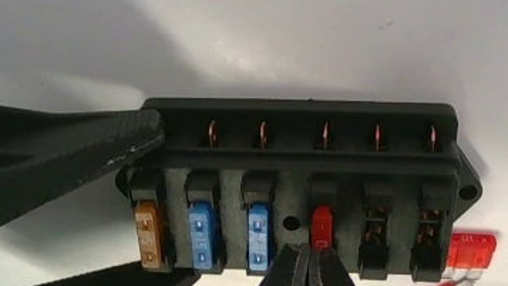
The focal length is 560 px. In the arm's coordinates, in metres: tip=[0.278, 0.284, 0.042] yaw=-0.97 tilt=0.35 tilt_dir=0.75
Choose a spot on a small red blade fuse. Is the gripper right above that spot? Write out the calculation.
Small red blade fuse: at (471, 251)
Where the gripper would land: (301, 230)
Gap right in the picture: about 0.054 m
Gap up in the picture: about -0.021 m
Picture right, in the arm's axes = (cos(yaw), sin(yaw)) = (cos(-0.97), sin(-0.97)) = (0.565, -0.825)
Picture up, in the arm's axes = (-sin(yaw), cos(yaw)) = (0.825, 0.565)
Move = gap right * picture right + gap up * picture up = 0.054 * (0.565, -0.825) + (-0.021) * (0.825, 0.565) = (0.013, -0.056) m
Goal = tip + move = (0.278, 0.284) + (0.013, -0.056) = (0.291, 0.228) m
Length of the move = sqrt(0.013^2 + (-0.056)^2) = 0.057 m
Lined up (within 0.02 m)? 0.057 >= 0.02, so no
